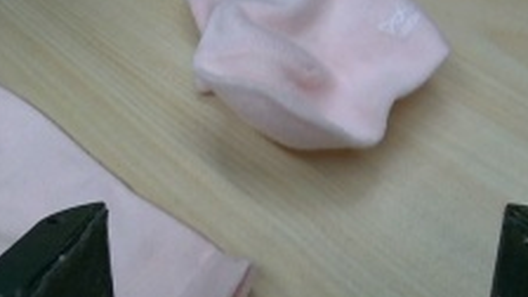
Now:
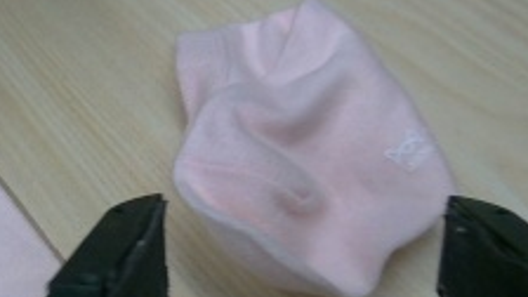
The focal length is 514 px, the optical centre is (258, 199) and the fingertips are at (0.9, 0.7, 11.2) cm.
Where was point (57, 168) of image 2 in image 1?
[94, 99]
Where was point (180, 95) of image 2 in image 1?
[193, 20]
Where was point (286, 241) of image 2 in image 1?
[296, 100]
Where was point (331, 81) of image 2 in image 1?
out of view
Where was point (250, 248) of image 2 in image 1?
[264, 105]
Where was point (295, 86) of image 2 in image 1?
out of view
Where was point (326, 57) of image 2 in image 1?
out of view
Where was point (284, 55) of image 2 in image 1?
out of view
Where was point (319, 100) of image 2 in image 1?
out of view
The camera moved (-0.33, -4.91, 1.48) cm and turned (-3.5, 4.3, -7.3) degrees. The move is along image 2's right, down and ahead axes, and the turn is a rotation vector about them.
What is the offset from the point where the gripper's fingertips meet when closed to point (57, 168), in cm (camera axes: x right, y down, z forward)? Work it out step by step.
Same point in image 1: (94, 99)
Lens distortion: small
With the camera's turn undone = (94, 99) rotated by (3.5, -4.3, 7.3) degrees = (64, 39)
Disparity in y = 39 − 168 = -129 px
Pixels from centre = 39 − 199 = -160 px
Depth = (focal length × move down − pixels from centre × move ahead) ÷ disparity = (514 × (-4.91) − (-160) × 1.48) ÷ (-129) = (-2523.74 − (-236.8)) ÷ (-129) = -2286.94 ÷ (-129) = 17.7 cm
Right of the camera = (x − centre x) × depth ÷ focal length = (57 − 258) × 17.7 ÷ 514 = -6.9 cm
Down from the camera = (y − centre y) × depth ÷ focal length = (168 − 199) × 17.7 ÷ 514 = -1.1 cm
Offset = (right, down, depth) − fingertips = (-6.9, -1.1, 17.7) − (0.9, 0.7, 11.2) = (-7.8, -1.8, 6.5) cm
If I closed now, would that point be between the fingertips? no
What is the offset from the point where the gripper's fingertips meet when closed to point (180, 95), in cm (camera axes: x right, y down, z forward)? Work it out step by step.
Same point in image 1: (193, 20)
Lens distortion: small
With the camera's turn undone = (193, 20) rotated by (3.5, -4.3, 7.3) degrees = (178, -28)
Disparity in y = -28 − 95 = -123 px
Pixels from centre = -28 − 199 = -227 px
Depth = (focal length × move down − pixels from centre × move ahead) ÷ disparity = (514 × (-4.91) − (-227) × 1.48) ÷ (-123) = (-2523.74 − (-335.96)) ÷ (-123) = -2187.78 ÷ (-123) = 17.8 cm
Right of the camera = (x − centre x) × depth ÷ focal length = (180 − 258) × 17.8 ÷ 514 = -2.7 cm
Down from the camera = (y − centre y) × depth ÷ focal length = (95 − 199) × 17.8 ÷ 514 = -3.6 cm
Offset = (right, down, depth) − fingertips = (-2.7, -3.6, 17.8) − (0.9, 0.7, 11.2) = (-3.6, -4.3, 6.6) cm
If I closed now, would that point be between the fingertips? no
